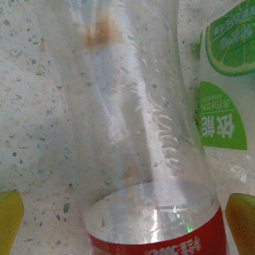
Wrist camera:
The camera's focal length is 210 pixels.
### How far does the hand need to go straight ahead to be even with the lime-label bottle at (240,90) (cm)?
3.1 cm

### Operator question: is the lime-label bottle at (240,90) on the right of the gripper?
yep

